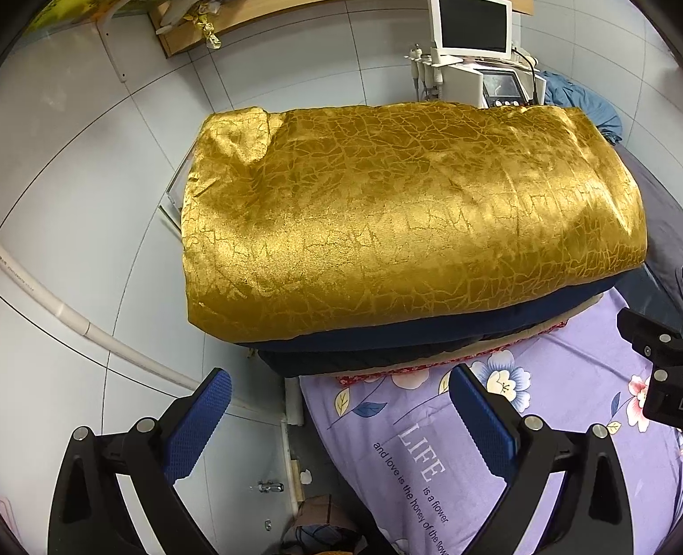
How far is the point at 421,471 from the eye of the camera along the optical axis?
0.343m

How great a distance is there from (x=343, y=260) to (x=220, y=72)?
1206mm

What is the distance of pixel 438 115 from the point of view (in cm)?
26.8

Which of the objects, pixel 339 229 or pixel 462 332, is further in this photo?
pixel 462 332

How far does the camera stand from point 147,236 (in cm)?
52.2

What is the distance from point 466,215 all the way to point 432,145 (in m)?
0.087

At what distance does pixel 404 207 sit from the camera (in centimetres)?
21.8

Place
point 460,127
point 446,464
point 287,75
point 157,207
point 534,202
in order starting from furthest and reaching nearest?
point 287,75 → point 157,207 → point 446,464 → point 460,127 → point 534,202

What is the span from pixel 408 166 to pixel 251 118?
20.9 cm

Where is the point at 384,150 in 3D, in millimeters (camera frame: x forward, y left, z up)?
(247, -43, 125)

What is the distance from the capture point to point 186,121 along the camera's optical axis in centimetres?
73.9

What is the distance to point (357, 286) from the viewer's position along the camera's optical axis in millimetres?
226

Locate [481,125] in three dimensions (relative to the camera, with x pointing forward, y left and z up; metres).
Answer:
(0.252, -0.163, 0.179)

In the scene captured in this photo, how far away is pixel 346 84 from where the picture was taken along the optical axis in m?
1.071

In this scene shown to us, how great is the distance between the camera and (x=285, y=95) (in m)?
1.052

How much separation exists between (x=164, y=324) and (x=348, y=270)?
53.0 cm

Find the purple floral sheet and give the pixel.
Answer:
[570, 382]

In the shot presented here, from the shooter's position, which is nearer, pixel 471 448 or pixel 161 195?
pixel 471 448
